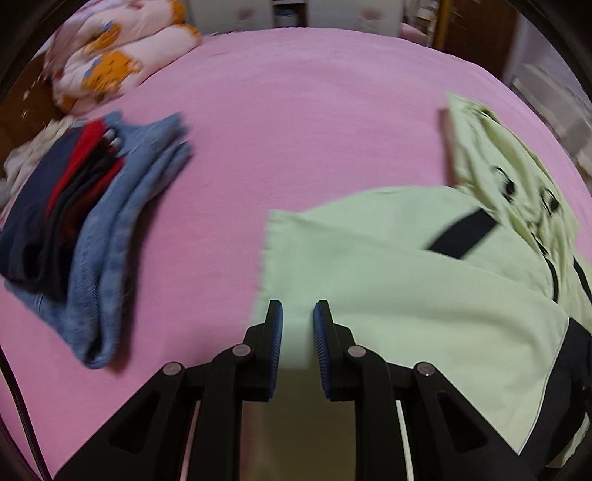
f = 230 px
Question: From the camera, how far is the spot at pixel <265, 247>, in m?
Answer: Roughly 0.159 m from the viewpoint.

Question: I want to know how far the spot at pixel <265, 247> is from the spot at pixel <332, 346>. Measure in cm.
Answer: About 9.3 cm.

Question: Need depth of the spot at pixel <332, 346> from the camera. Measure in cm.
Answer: It's roughly 8.2 cm from the lens.

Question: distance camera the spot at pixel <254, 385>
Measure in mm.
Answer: Roughly 66 mm.

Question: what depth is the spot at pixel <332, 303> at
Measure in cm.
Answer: Its depth is about 13.1 cm.

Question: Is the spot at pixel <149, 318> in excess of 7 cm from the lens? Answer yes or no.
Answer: Yes.

